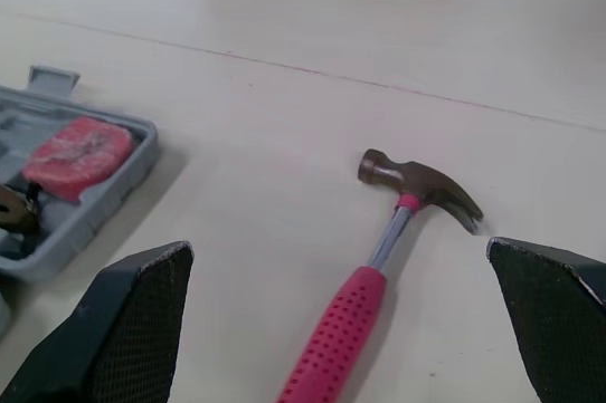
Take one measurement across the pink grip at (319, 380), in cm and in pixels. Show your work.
Actual size ≈ 1.9 cm
Edge pixels: (295, 366), (340, 392)
Size in the image = √((340 − 295)² + (392 − 366)²) = 52 px
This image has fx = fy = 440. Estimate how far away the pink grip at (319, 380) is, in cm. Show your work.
Depth = focal length × actual size / size in the image = 440 × 1.9 / 52 = 16.1 cm
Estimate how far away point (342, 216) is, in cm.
23.0
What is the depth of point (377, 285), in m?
0.190
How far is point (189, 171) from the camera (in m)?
0.258
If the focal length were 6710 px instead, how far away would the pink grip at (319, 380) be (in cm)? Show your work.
Depth = focal length × actual size / size in the image = 6710 × 1.9 / 52 = 245.2 cm
